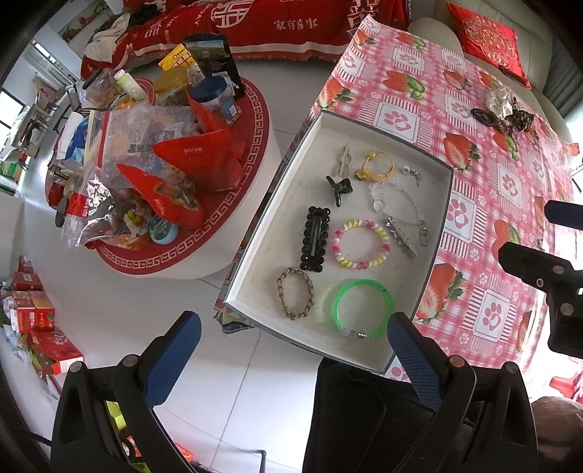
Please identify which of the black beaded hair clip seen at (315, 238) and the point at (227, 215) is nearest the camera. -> black beaded hair clip seen at (315, 238)
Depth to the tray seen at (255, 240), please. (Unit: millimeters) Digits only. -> 262
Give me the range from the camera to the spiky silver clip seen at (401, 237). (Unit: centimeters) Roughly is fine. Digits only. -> 26
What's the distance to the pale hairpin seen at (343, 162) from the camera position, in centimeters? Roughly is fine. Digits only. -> 28
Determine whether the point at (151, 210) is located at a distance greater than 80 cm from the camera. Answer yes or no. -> No.
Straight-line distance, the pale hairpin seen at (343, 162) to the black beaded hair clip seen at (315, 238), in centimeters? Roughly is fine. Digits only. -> 11
